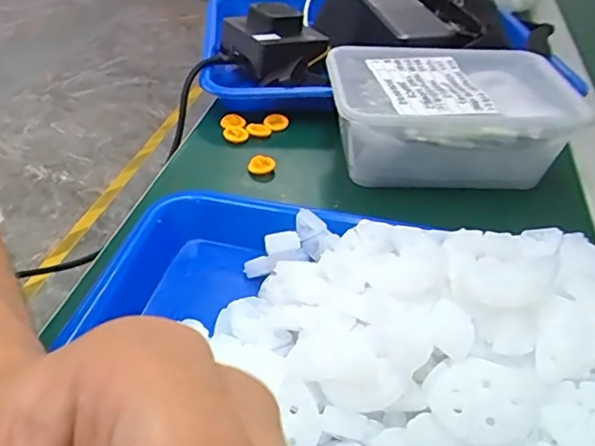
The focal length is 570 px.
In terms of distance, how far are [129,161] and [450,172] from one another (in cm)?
133.7

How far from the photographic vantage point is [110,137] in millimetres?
1680

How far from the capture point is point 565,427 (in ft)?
0.696

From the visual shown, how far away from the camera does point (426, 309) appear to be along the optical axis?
0.243 metres

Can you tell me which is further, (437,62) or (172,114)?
(172,114)

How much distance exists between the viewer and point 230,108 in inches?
18.57

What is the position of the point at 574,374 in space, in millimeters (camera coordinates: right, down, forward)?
(107, 58, 223)

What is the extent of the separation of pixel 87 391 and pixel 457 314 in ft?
0.581

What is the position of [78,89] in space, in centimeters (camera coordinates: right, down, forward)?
(-79.4, -48.4, 203.9)

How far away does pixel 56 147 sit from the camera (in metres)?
1.655

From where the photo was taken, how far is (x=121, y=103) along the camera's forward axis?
1921 millimetres

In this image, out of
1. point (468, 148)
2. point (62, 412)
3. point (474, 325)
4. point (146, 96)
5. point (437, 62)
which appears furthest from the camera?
point (146, 96)

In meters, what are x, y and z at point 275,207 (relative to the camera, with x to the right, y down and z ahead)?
(-0.013, -0.009, 0.332)

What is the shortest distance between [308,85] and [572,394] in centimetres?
31.3

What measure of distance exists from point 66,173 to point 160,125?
0.346 m

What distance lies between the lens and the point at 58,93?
1.916 metres

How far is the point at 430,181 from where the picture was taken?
1.327 feet

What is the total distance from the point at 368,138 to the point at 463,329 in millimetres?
176

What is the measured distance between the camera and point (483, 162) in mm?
396

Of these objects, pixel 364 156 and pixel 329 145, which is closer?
pixel 364 156

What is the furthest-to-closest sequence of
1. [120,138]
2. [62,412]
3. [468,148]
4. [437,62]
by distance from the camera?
[120,138]
[437,62]
[468,148]
[62,412]

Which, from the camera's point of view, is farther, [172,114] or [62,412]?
[172,114]

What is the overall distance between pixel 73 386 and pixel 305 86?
0.387 m
